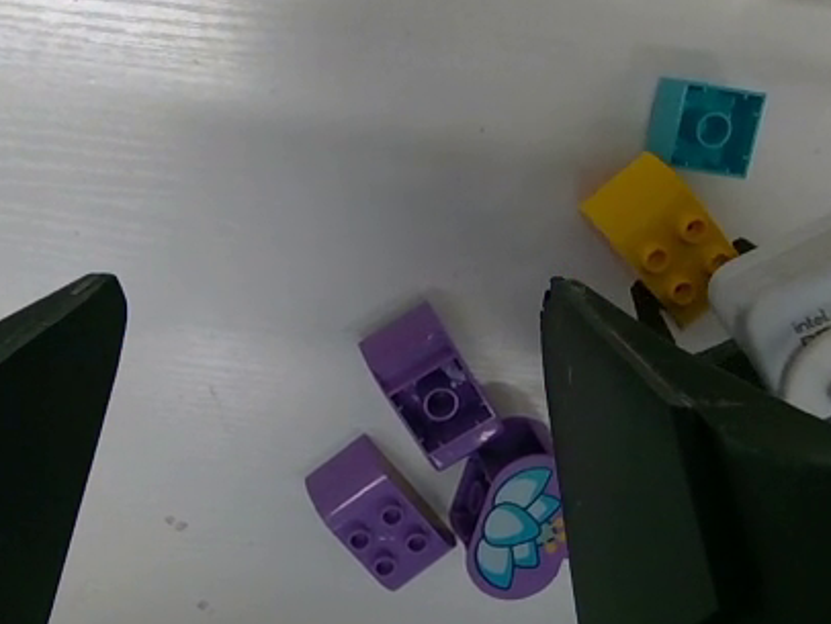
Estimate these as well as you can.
Question: In this image, is the purple brick located at 373,512 narrower than 1.7 centimeters? Answer yes or no.
Answer: No.

Question: How long is the purple brick located at 373,512, as best you can tell, in centimetres? No need to be exact.
Answer: 6 centimeters.

